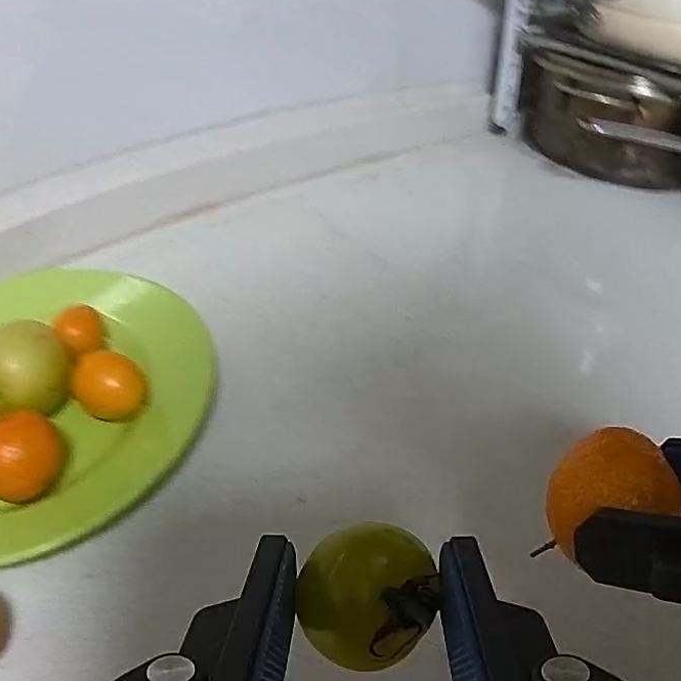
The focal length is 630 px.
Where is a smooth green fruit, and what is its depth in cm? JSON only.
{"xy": [365, 597], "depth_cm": 11.1}
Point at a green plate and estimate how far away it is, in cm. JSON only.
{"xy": [115, 464], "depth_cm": 26.0}
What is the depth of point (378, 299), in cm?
39.0
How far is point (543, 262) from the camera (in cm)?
44.0
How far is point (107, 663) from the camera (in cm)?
20.4
